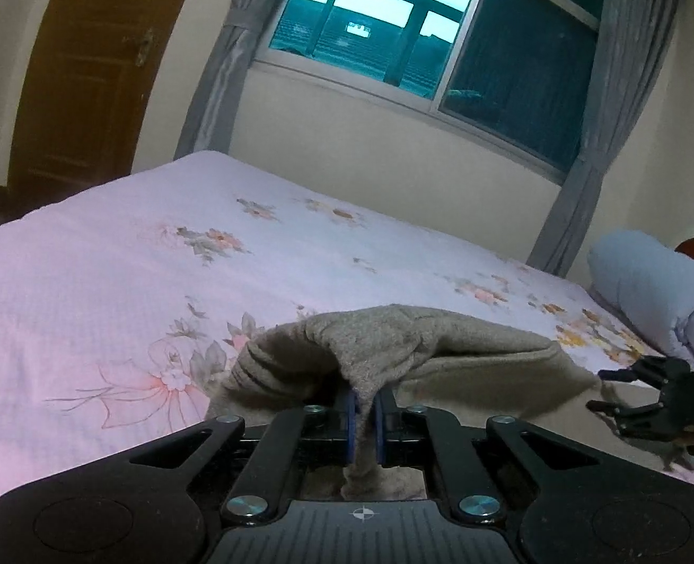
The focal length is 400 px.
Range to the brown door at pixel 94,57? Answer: 1.31 m
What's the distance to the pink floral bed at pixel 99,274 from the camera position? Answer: 0.33 m
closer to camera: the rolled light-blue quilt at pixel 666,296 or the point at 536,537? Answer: The point at 536,537
